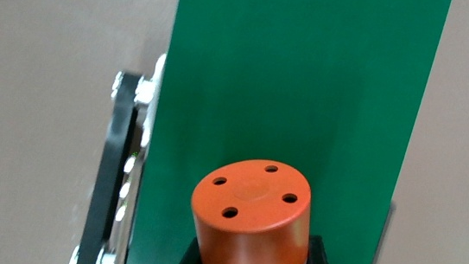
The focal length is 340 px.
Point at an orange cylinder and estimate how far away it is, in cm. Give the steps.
Pixel: (250, 205)
Opposite edges: (199, 245), (307, 245)
Apparent size = 307 - 199 = 108 px
True size ≈ 4.1 cm
Depth = focal length · true size / apparent size = 340 · 4.1 / 108 = 12.9 cm
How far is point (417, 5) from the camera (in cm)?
18.7
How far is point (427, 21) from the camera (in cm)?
18.9
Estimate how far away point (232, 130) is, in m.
0.183
